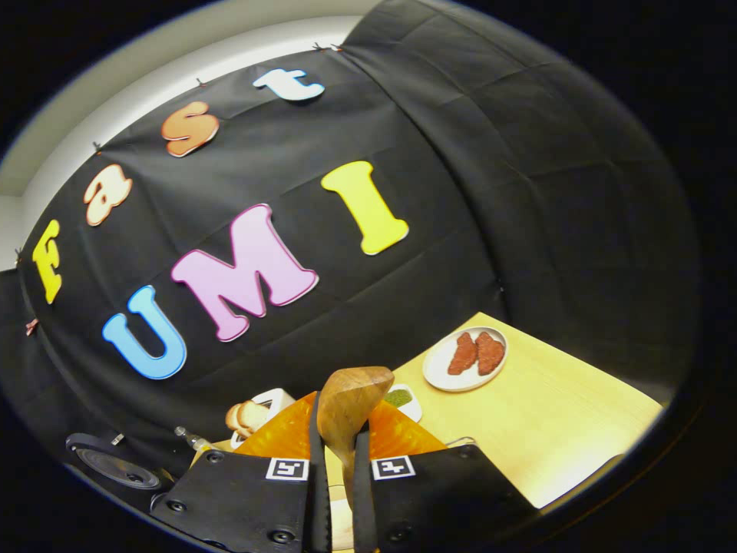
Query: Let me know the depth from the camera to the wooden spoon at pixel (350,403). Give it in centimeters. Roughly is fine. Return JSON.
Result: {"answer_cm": 8}
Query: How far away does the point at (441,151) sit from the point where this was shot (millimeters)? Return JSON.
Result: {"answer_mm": 771}
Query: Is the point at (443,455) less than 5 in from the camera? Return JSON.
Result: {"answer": true}
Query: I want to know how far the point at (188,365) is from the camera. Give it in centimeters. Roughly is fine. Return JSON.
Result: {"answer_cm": 56}
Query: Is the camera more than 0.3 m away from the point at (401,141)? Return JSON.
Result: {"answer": true}
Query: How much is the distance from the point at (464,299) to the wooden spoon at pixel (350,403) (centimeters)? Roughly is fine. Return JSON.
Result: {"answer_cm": 85}
